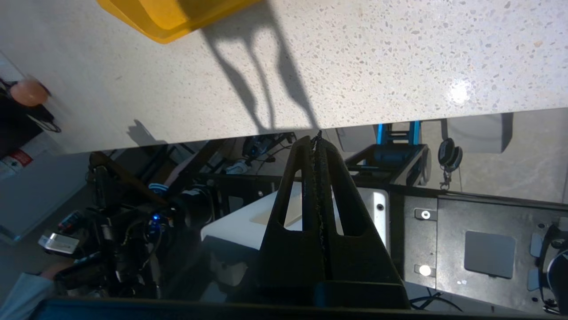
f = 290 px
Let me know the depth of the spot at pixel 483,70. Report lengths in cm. 24.6 centimeters.
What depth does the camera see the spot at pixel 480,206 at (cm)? 39.6 centimeters.
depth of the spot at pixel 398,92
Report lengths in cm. 29.3 centimeters.
